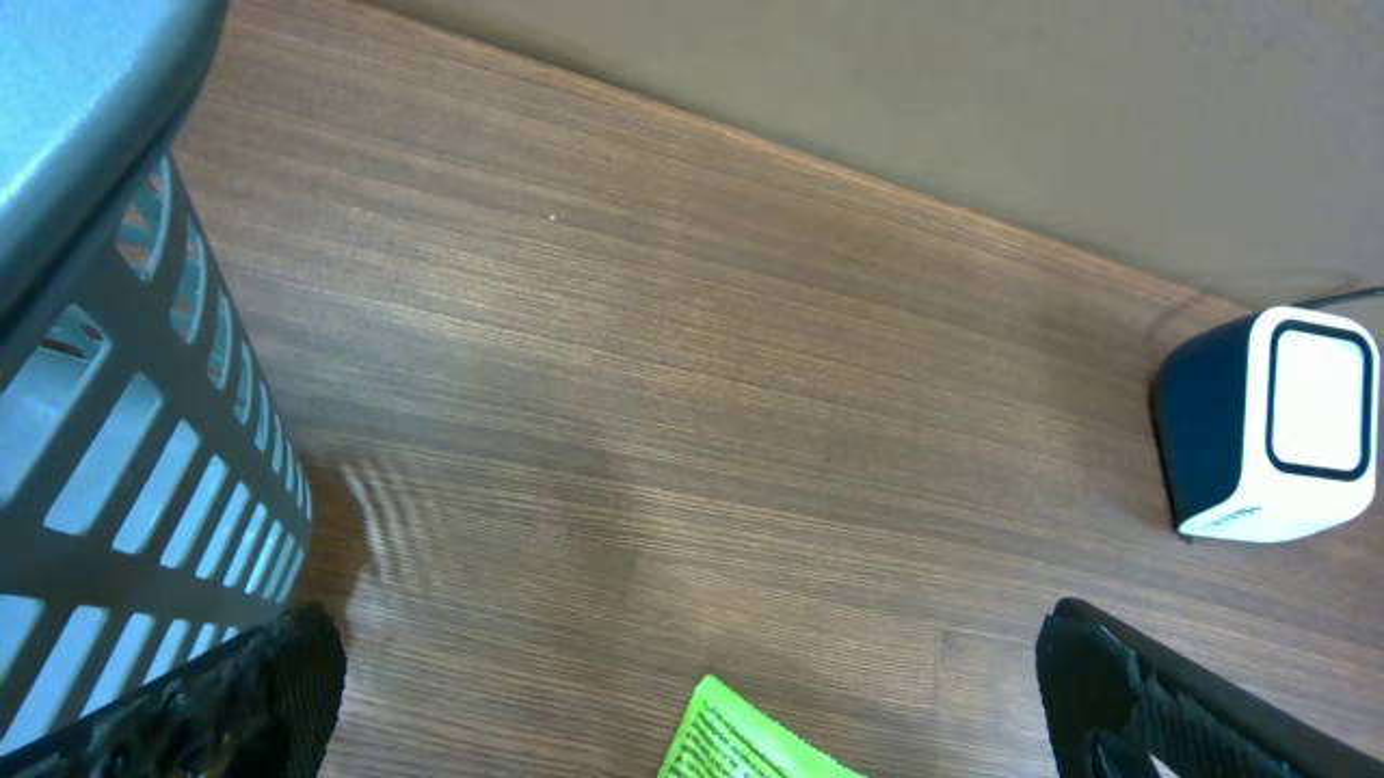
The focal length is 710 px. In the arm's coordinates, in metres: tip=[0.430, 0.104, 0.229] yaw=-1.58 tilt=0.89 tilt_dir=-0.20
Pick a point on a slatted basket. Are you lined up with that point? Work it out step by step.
Slatted basket: at (130, 435)
Spot straight below the gripper: (571, 680)
Gap right in the image ≈ -0.096 m
Gap up in the image ≈ 0.036 m
Image right, in the arm's axes = (cos(yaw), sin(yaw)) = (cos(-1.58), sin(-1.58)) = (-0.009, -1.000)
Image up, in the arm's axes = (-sin(yaw), cos(yaw)) = (1.000, -0.009)
Move = gap right × image right + gap up × image up = -0.096 × (-0.009, -1.000) + 0.036 × (1.000, -0.009) = (0.037, 0.096) m
New position = tip + move = (0.430, 0.104) + (0.037, 0.096) = (0.467, 0.200) m
Distance to move = √(0.037² + 0.096²) = 0.103 m
Lined up (within 0.02 m)? 0.103 ≥ 0.02, so no
